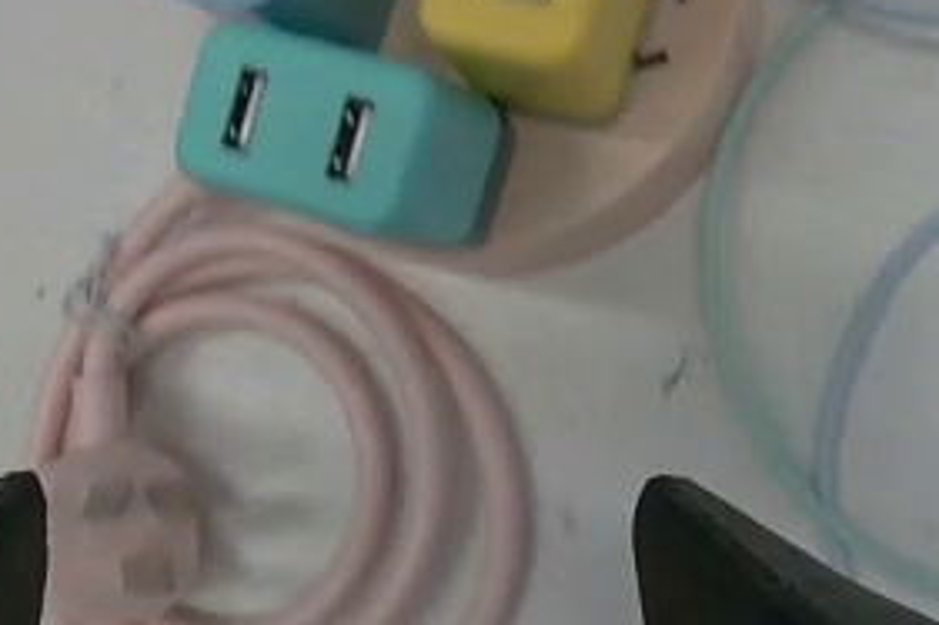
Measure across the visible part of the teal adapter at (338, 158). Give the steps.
True size ~ 2.5 cm
Opposite edges: (321, 218), (369, 51)
Apparent size = sqrt((369 - 321)**2 + (218 - 51)**2) = 174 px
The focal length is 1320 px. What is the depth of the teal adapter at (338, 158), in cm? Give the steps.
Depth = focal length * true size / apparent size = 1320 * 2.5 / 174 = 19.0 cm
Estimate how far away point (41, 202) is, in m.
0.30
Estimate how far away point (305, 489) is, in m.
0.27
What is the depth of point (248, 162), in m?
0.20
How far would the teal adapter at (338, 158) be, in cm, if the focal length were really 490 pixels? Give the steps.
Depth = focal length * true size / apparent size = 490 * 2.5 / 174 = 7.0 cm
